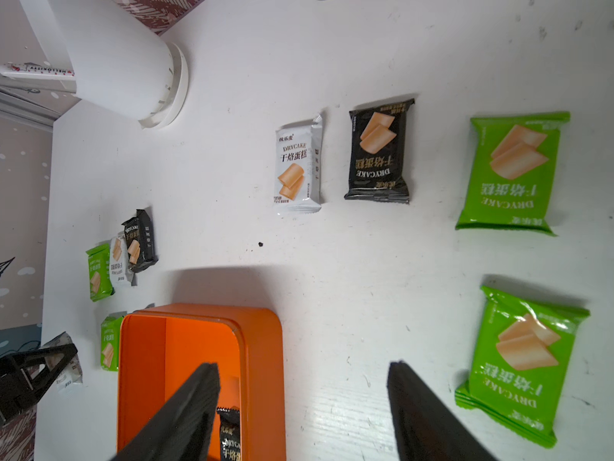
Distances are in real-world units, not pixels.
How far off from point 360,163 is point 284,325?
161mm

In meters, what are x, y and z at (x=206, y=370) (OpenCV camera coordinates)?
(-0.034, 0.044, 0.086)

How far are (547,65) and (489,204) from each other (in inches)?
3.83

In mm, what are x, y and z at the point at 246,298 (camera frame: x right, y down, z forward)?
(-66, 69, 282)

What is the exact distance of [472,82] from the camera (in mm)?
199

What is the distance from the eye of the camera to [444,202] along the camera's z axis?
0.661ft

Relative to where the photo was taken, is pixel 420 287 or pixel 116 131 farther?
pixel 116 131

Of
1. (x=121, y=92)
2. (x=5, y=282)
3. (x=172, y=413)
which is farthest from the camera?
(x=5, y=282)

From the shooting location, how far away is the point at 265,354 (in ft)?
0.759

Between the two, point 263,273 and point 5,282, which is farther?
point 5,282

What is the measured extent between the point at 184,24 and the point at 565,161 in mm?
469

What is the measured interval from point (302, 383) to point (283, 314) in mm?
61

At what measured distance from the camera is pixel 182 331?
32.2 cm

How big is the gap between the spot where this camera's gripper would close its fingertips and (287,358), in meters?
0.172

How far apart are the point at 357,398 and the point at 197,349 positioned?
0.641 ft

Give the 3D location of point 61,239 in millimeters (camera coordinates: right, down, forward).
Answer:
(-498, 17, 510)

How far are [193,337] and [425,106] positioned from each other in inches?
13.17

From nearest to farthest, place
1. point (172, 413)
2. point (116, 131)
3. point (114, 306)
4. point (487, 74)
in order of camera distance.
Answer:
point (172, 413)
point (487, 74)
point (114, 306)
point (116, 131)

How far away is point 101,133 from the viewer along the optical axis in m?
0.466

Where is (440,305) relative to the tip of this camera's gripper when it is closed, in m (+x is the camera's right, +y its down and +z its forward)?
(0.102, 0.002, 0.102)

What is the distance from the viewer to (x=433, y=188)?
205 millimetres

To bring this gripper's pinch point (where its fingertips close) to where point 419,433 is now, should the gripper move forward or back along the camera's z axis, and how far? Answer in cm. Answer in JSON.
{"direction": "back", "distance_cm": 2.1}

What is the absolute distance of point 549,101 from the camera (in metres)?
0.177

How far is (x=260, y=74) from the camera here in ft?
0.975

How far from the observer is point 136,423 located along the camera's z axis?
299 millimetres

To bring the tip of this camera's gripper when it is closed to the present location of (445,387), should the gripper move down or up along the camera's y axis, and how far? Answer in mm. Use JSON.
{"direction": "down", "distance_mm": 57}

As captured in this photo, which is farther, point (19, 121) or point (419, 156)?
point (19, 121)
